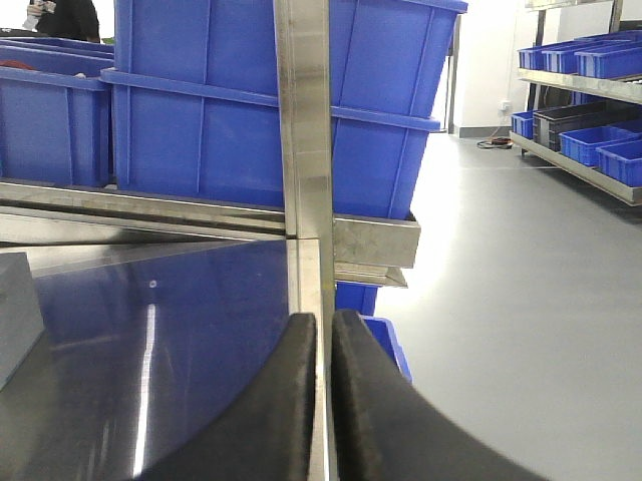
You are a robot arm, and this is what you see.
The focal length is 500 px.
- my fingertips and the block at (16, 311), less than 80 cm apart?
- Yes.
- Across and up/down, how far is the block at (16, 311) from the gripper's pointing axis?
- 25.0 cm left; 14.5 cm down.
